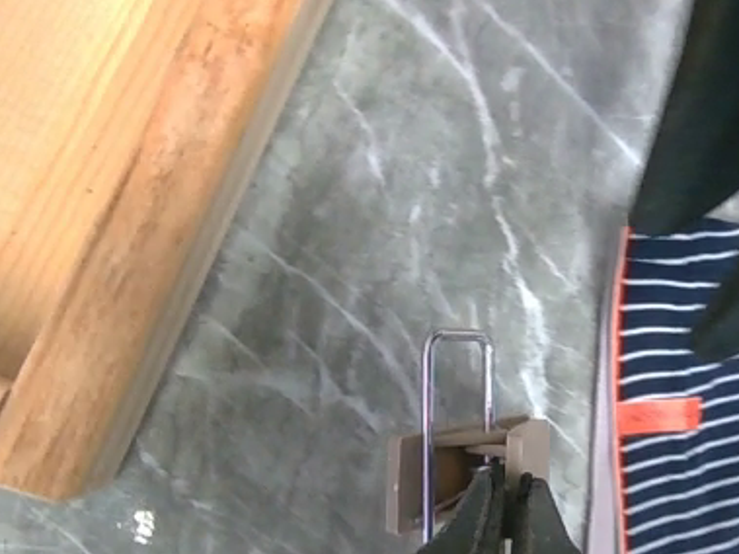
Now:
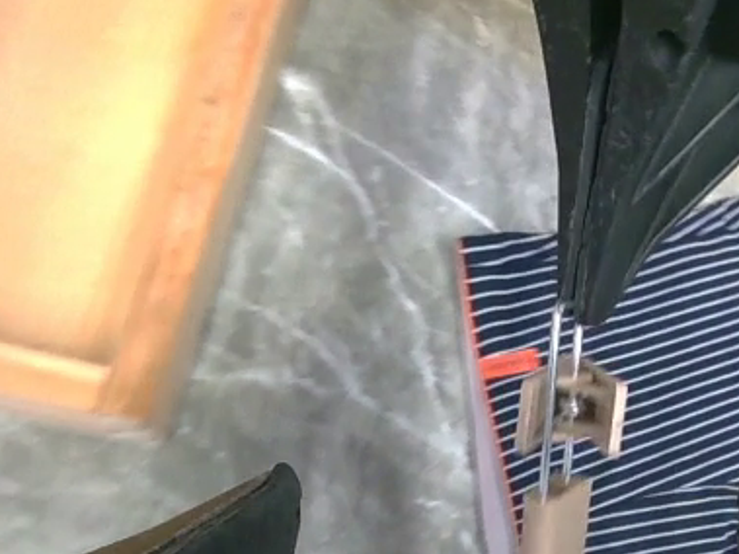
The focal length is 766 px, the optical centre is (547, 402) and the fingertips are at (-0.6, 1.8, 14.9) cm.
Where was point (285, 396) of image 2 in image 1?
[318, 423]
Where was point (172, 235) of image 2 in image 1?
[165, 144]
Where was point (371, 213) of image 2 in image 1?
[494, 142]
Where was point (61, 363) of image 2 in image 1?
out of view
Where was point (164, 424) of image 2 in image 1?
[104, 470]
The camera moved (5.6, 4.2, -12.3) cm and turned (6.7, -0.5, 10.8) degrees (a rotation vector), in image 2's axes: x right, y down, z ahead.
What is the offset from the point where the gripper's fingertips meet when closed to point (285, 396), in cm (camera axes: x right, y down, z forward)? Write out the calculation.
Same point in image 1: (318, 423)
Lens distortion: small
Corrected for the turn = (318, 423) rotated by (-6.7, 0.5, -10.8) degrees = (339, 555)
Parallax in y = 555 - 396 = 159 px
Pixels from centre = 555 - 402 = 153 px
Depth = (focal length * move down - pixels from centre * move ahead) / parallax = (766 * 4.2 - 153 * (-12.3)) / 159 = (3217.2 - (-1881.9)) / 159 = 5099.1 / 159 = 32.1 cm
Right of the camera = (x - centre x) * depth / focal length = (285 - 547) * 32.1 / 766 = -11.0 cm
Down from the camera = (y - centre y) * depth / focal length = (396 - 402) * 32.1 / 766 = -0.3 cm
From the fingertips = (right, down, depth) - fingertips = (-11.0, -0.3, 32.1) - (-0.6, 1.8, 14.9) = (-10.4, -2.1, 17.2) cm
Between the fingers? no
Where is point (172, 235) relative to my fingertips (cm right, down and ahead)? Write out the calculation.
Same point in image 1: (165, 144)
Lens distortion: small
Corrected for the turn = (165, 144) rotated by (-6.7, 0.5, -10.8) degrees = (151, 313)
Parallax in y = 313 - 235 = 78 px
Pixels from centre = 313 - 402 = -89 px
Depth = (focal length * move down - pixels from centre * move ahead) / parallax = (766 * 4.2 - (-89) * (-12.3)) / 78 = (3217.2 - 1094.7) / 78 = 2122.5 / 78 = 27.2 cm
Right of the camera = (x - centre x) * depth / focal length = (172 - 547) * 27.2 / 766 = -13.3 cm
Down from the camera = (y - centre y) * depth / focal length = (235 - 402) * 27.2 / 766 = -5.9 cm
From the fingertips = (right, down, depth) - fingertips = (-13.3, -5.9, 27.2) - (-0.6, 1.8, 14.9) = (-12.7, -7.7, 12.3) cm
Between the fingers? no
